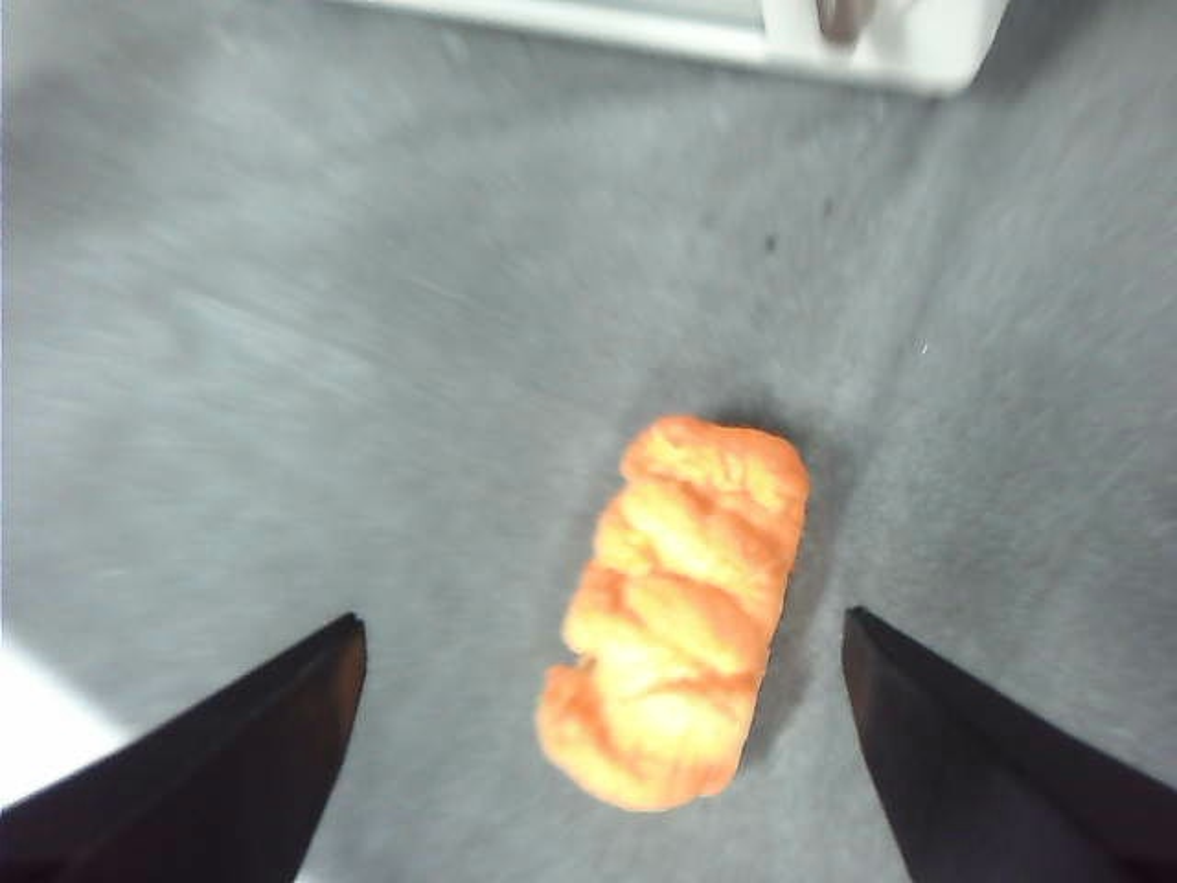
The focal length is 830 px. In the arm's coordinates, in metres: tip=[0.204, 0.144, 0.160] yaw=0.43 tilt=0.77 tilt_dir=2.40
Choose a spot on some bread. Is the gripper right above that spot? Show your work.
Bread: at (677, 607)
Going straight down, the gripper lands at: (747, 677)
Gap right in the picture ~ -0.015 m
Gap up in the picture ~ 0.017 m
Picture right, in the arm's axes = (cos(yaw), sin(yaw)) = (cos(0.43), sin(0.43)) = (0.909, 0.417)
Picture up, in the arm's axes = (-sin(yaw), cos(yaw)) = (-0.417, 0.909)
Move = gap right * picture right + gap up * picture up = -0.015 * (0.909, 0.417) + 0.017 * (-0.417, 0.909) = (-0.021, 0.009) m
Goal = tip + move = (0.204, 0.144) + (-0.021, 0.009) = (0.183, 0.153) m
Length of the move = sqrt((-0.021)**2 + 0.009**2) = 0.023 m
Lined up (within 0.02 m)? 0.023 >= 0.02, so no
